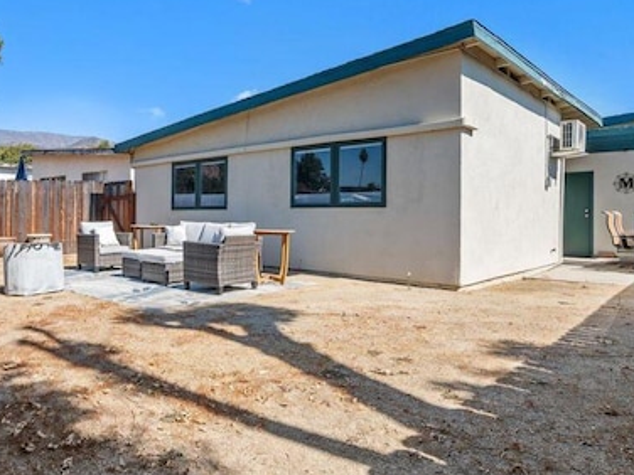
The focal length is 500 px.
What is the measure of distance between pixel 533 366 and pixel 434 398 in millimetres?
1120

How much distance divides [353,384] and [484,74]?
618cm

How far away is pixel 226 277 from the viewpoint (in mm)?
6692

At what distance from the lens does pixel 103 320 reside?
4.87m

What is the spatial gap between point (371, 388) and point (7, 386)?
7.73 ft

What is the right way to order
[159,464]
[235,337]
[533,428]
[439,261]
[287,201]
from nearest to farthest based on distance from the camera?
[159,464] < [533,428] < [235,337] < [439,261] < [287,201]

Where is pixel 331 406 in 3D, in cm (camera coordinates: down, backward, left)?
(99, -304, -7)

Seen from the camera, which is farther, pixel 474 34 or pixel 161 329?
pixel 474 34

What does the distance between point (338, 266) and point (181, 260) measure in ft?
8.73

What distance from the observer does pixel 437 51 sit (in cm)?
731

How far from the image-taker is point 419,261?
7714mm

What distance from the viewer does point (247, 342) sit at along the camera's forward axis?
431 centimetres

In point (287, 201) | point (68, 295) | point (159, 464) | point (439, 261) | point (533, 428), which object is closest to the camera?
point (159, 464)

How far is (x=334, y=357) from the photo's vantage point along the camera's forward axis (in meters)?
4.00

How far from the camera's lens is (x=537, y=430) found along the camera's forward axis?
2882mm

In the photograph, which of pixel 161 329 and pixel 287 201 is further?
pixel 287 201

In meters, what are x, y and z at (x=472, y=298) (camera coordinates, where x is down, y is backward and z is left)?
(0.77, -6.87, -1.93)

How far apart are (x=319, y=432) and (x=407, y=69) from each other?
6.28m

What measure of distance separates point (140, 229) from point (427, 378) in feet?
23.2

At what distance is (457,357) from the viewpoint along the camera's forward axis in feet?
13.6

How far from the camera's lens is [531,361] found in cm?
413

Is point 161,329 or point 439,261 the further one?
point 439,261

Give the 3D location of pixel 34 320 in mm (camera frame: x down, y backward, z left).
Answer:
(856, -4759, 2872)
